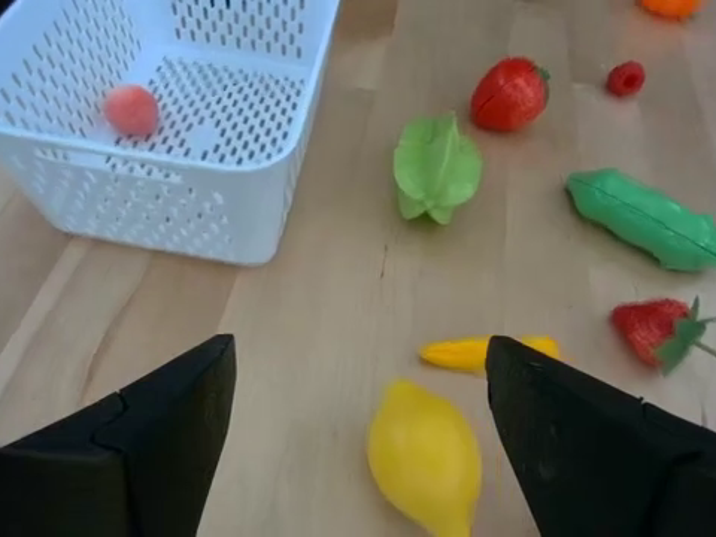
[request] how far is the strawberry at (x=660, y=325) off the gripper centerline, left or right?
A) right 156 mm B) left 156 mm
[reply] A) right 156 mm
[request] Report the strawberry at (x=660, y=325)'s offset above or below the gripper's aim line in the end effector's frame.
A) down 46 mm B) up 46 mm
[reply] A) down 46 mm
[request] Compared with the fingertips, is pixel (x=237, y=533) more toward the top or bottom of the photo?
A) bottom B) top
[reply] A) bottom
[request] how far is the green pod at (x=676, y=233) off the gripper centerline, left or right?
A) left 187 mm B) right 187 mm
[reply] B) right 187 mm
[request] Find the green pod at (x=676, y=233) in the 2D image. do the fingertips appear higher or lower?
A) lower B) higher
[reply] A) lower
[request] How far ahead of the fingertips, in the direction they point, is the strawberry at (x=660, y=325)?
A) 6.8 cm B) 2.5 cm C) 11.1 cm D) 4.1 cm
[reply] C) 11.1 cm
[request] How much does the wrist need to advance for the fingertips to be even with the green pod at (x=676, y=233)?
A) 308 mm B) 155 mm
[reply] B) 155 mm
